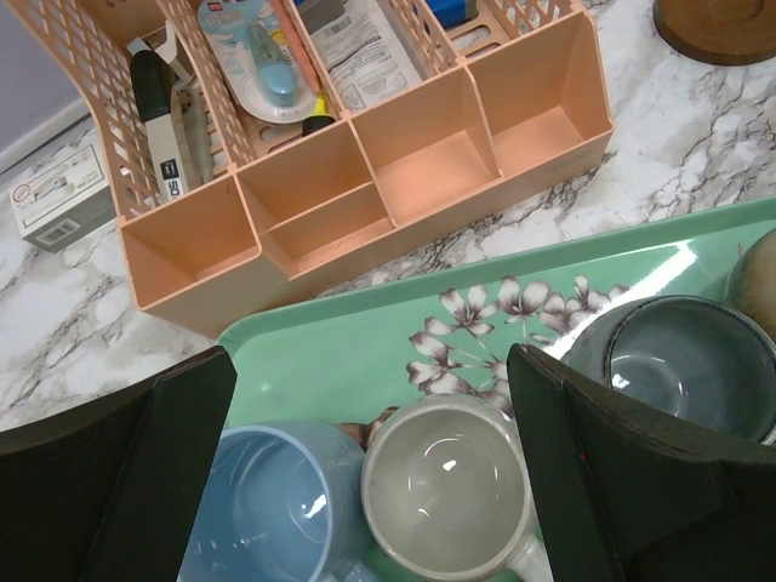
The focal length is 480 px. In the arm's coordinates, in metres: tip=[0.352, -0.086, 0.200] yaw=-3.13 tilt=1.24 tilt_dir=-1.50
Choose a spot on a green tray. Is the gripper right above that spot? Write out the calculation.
Green tray: at (337, 358)
Spot straight below the gripper: (411, 402)
Gap right in the image ≈ -0.062 m
Gap up in the image ≈ 0.044 m
Image right, in the arm's axes = (cos(yaw), sin(yaw)) = (cos(-3.13), sin(-3.13)) = (-1.000, -0.012)
Image up, in the arm's axes = (-sin(yaw), cos(yaw)) = (0.012, -1.000)
Move = gap right × image right + gap up × image up = -0.062 × (-1.000, -0.012) + 0.044 × (0.012, -1.000) = (0.063, -0.043) m
Target = tip + move = (0.352, -0.086) + (0.063, -0.043) = (0.415, -0.129) m
Length of the move = √(0.063² + (-0.043)²) = 0.076 m
Lined up (within 0.02 m)? 0.076 ≥ 0.02, so no
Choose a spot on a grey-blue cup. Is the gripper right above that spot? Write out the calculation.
Grey-blue cup: at (281, 514)
Spot straight below the gripper: (411, 402)
Gap right in the image ≈ -0.098 m
Gap up in the image ≈ -0.059 m
Image right, in the arm's axes = (cos(yaw), sin(yaw)) = (cos(-3.13), sin(-3.13)) = (-1.000, -0.012)
Image up, in the arm's axes = (-sin(yaw), cos(yaw)) = (0.012, -1.000)
Move = gap right × image right + gap up × image up = -0.098 × (-1.000, -0.012) + (-0.059) × (0.012, -1.000) = (0.097, 0.060) m
Target = tip + move = (0.352, -0.086) + (0.097, 0.060) = (0.449, -0.026) m
Length of the move = √(0.097² + 0.060²) = 0.114 m
Lined up (within 0.02 m)? 0.114 ≥ 0.02, so no
